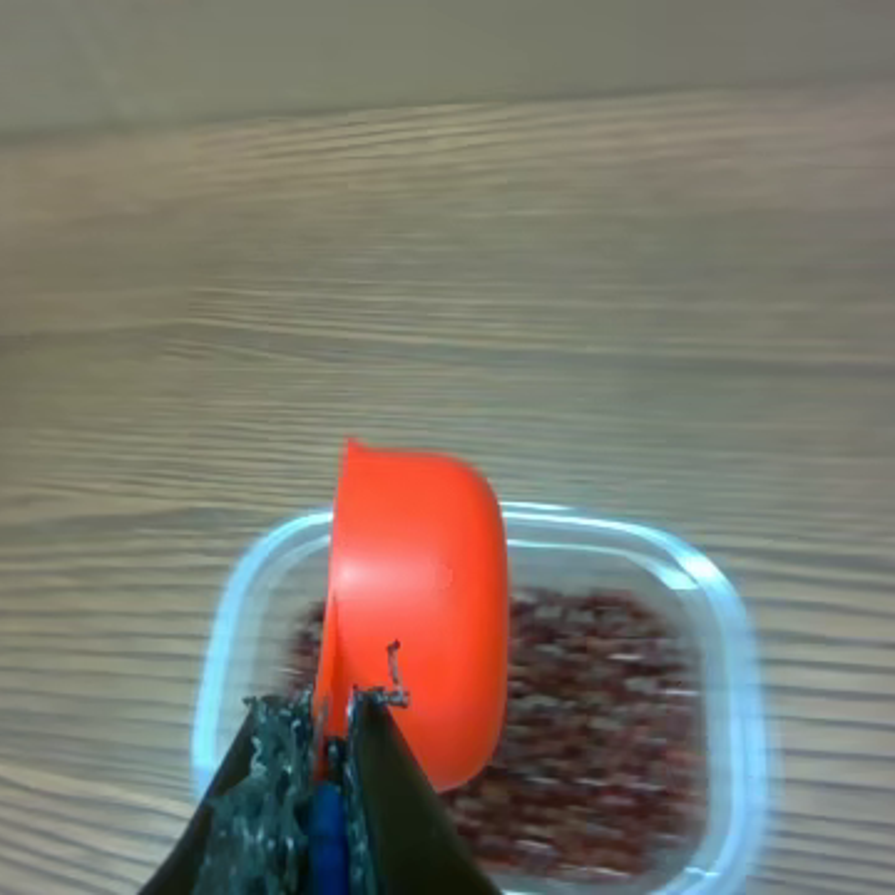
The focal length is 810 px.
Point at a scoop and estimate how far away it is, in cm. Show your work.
Position in the image: (416, 573)
Edge pixels: (325, 607), (506, 627)
Size in pixels = √((506 − 325)² + (627 − 607)²) = 182 px
Actual size ≈ 2.9 cm
Depth = focal length × actual size ÷ size in pixels = 810 × 2.9 ÷ 182 = 12.9 cm
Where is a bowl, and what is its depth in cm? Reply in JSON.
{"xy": [578, 550], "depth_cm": 25.2}
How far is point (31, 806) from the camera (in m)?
0.319
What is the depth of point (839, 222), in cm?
36.3
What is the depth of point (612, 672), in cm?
25.5
